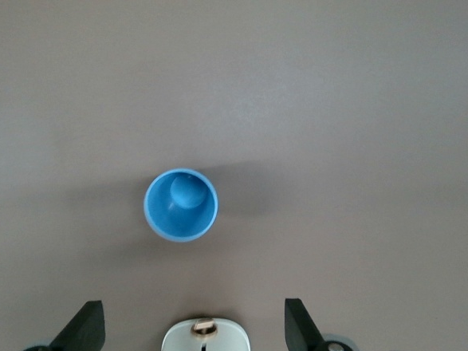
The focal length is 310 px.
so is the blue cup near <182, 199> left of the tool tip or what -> Yes.
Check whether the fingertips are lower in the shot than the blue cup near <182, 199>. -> Yes.
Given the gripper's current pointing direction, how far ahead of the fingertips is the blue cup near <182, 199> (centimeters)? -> Around 29.4 centimeters.
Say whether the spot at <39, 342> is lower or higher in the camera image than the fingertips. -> Lower.
